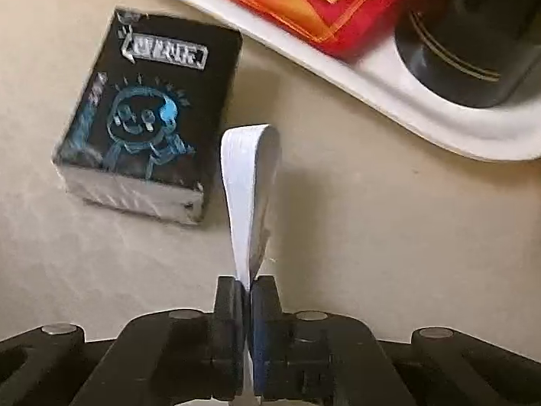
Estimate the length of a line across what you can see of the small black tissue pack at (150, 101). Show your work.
Physical size ~ 7.5 cm
Edges: (124, 212), (171, 15)
Size in pixels = sqrt((171 - 124)**2 + (212 - 15)**2) = 203 px
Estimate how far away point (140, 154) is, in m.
0.181
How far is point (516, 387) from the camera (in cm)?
7.2
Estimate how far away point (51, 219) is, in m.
0.197
